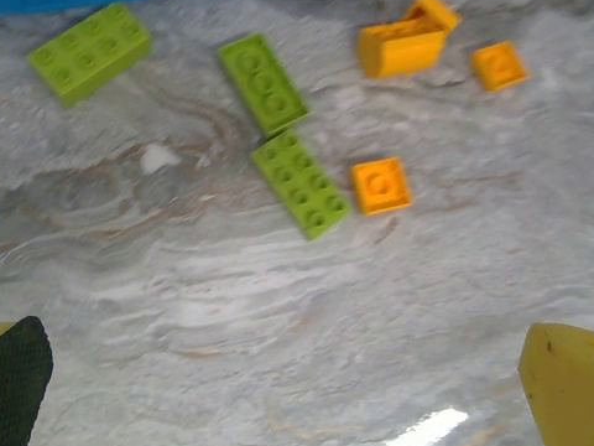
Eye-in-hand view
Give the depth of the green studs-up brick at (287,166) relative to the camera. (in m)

The green studs-up brick at (287,166) sits about 0.294 m away.

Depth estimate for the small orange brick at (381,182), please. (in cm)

30.7 cm or so.

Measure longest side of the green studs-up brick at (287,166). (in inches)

Around 2.5 in long.

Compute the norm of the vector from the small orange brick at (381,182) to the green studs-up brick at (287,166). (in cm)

roughly 6.2 cm

